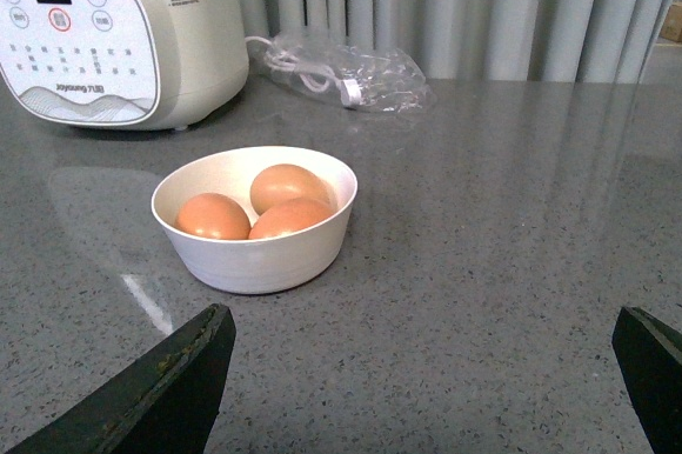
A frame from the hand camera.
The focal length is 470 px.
Sweeping your eyes across from the left edge, would the white egg cooker be seen after or before the midpoint?
Answer:
Before.
If the white egg cooker were pushed to the right in the image, would it end up nearer the photo's centre?
Answer:
Yes.
